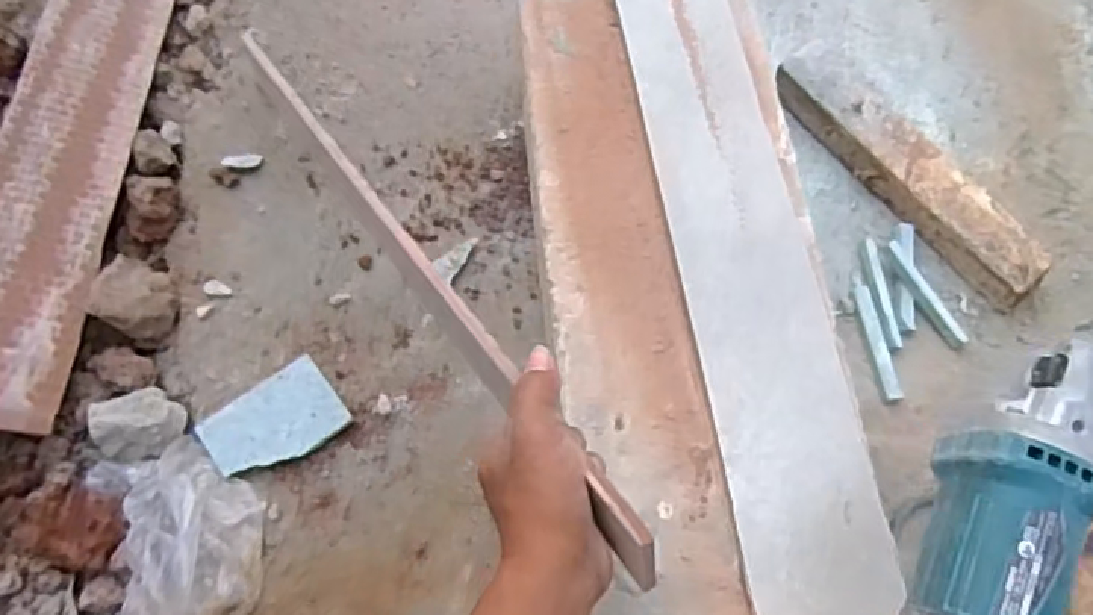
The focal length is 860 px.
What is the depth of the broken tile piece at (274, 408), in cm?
66.1
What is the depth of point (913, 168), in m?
0.738
